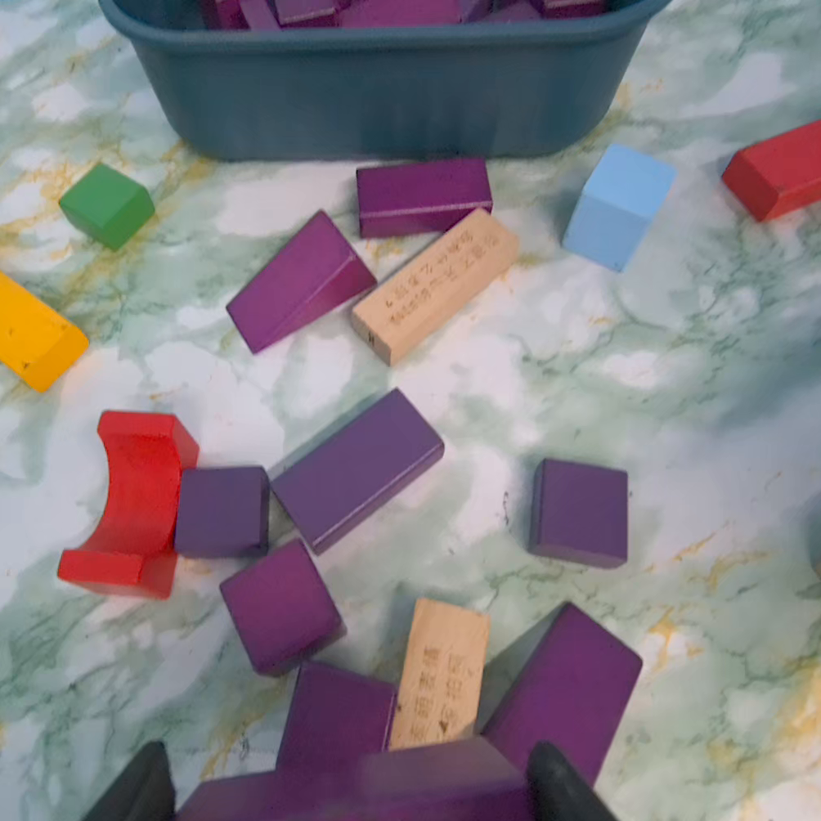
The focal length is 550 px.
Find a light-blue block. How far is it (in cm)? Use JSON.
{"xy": [625, 189], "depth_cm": 22.1}
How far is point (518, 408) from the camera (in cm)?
22.3
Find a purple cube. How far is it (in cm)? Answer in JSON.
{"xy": [342, 703], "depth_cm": 16.2}
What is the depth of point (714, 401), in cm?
21.8
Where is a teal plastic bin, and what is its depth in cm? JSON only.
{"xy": [473, 90], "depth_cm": 23.2}
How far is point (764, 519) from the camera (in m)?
0.200
